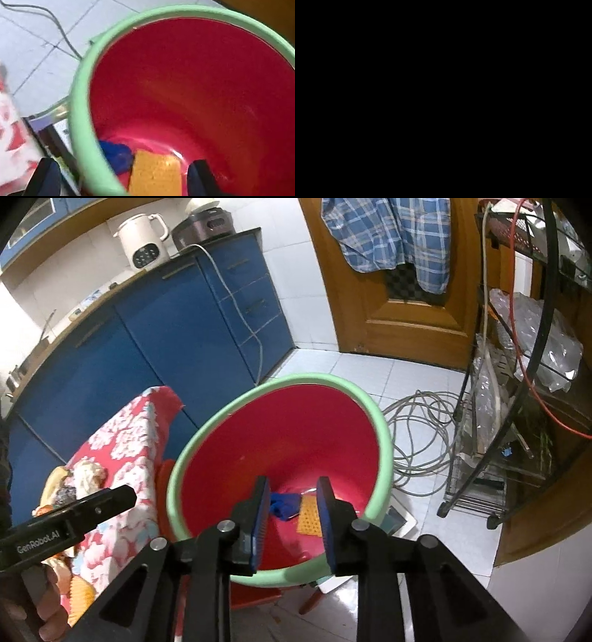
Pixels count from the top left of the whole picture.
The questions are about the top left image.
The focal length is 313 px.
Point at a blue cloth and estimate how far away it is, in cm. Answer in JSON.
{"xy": [115, 154], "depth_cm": 41.6}
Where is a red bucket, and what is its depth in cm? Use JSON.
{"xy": [235, 104], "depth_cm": 37.7}
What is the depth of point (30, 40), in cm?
88.8
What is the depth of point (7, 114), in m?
0.179
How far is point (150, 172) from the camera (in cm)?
43.5
